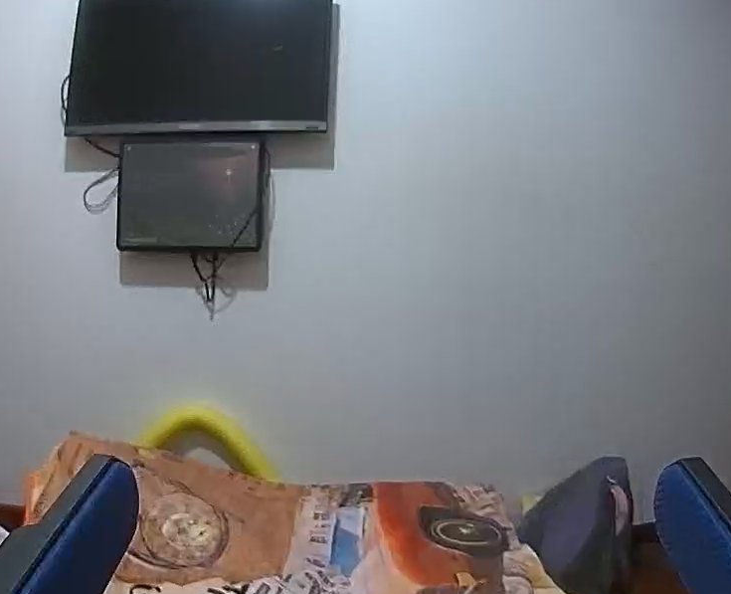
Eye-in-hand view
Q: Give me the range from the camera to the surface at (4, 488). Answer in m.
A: 1.604 meters.
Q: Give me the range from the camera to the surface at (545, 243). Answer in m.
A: 1.686 meters.
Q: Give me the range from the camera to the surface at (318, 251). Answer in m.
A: 1.637 meters.
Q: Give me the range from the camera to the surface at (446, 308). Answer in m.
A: 1.676 meters.
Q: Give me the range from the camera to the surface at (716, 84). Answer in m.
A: 1.699 meters.
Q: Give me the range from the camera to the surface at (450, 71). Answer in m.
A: 1.629 meters.
